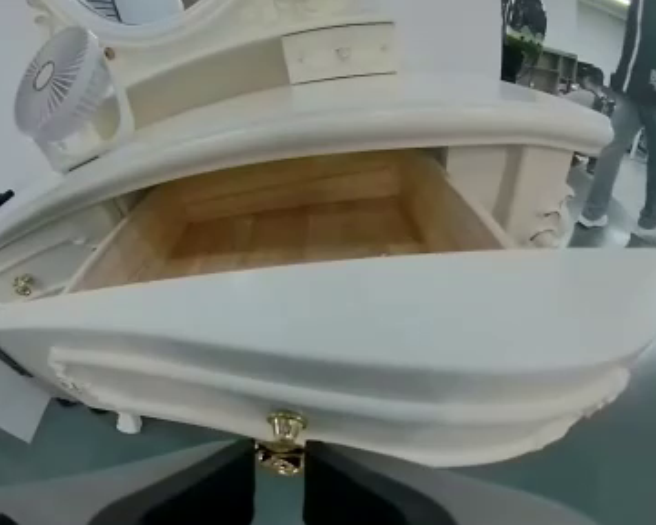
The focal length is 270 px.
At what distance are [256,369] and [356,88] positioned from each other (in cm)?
31.4

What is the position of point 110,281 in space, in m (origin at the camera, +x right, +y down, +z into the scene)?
(-0.195, 0.011, 0.203)

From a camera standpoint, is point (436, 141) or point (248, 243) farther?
point (248, 243)

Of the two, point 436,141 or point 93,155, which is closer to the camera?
point 436,141

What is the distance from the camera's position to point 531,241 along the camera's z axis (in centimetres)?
27.3

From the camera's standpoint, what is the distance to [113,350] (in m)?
0.107

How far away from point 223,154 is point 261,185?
0.147 metres

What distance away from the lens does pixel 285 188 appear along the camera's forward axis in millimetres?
347

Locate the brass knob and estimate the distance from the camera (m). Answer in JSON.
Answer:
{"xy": [283, 436], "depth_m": 0.111}

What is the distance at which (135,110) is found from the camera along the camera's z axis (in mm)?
447

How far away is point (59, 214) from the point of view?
219 mm

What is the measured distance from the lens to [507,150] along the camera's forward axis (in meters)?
0.232

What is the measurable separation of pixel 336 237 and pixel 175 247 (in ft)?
0.663

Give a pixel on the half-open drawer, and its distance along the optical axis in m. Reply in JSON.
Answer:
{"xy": [325, 334], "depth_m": 0.095}

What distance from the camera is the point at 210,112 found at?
34.5cm

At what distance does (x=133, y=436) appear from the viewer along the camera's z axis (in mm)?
659

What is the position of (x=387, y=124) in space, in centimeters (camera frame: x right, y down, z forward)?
(4.1, -9.2, 18.2)

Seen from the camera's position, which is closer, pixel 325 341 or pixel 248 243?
pixel 325 341

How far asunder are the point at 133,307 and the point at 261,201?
26.8cm
